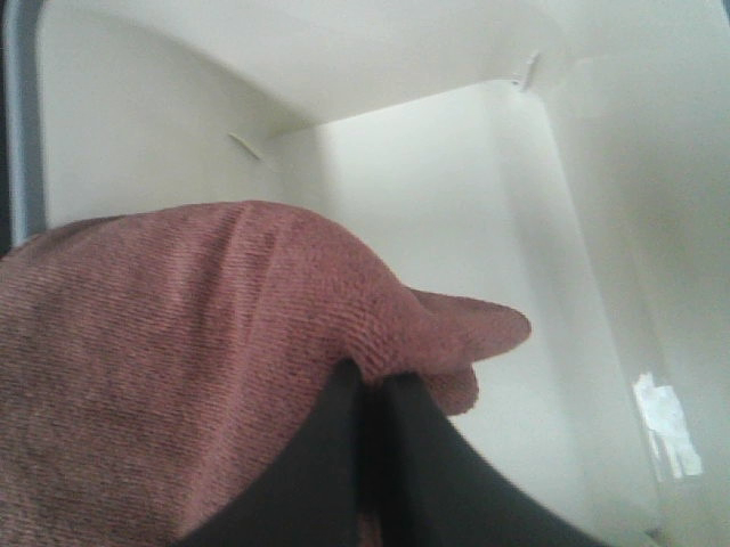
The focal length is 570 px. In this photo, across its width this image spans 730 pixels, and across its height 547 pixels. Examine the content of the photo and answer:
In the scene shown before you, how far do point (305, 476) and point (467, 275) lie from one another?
32.0 cm

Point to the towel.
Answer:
(194, 343)

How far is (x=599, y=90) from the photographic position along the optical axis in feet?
1.16

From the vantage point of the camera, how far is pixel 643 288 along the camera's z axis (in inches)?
14.10

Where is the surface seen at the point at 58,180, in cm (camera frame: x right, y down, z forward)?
(-12.6, -3.0, 23.7)

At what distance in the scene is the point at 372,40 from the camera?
34.4 cm

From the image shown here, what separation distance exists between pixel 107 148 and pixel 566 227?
10.90 inches

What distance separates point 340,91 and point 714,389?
293 millimetres

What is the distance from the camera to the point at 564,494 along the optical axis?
1.149 feet

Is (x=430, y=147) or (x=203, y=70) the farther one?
(x=430, y=147)

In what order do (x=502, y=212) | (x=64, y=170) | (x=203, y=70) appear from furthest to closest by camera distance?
(x=502, y=212) > (x=203, y=70) > (x=64, y=170)

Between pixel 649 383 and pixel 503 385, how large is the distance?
0.09m

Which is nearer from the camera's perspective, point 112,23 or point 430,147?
point 112,23

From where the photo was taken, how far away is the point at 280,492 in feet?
0.22

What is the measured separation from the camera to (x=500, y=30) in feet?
1.17

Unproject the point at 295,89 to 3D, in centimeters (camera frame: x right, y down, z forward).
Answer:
(-4.6, -10.9, 37.8)

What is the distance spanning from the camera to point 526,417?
1.184ft

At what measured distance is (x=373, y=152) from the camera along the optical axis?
0.41m
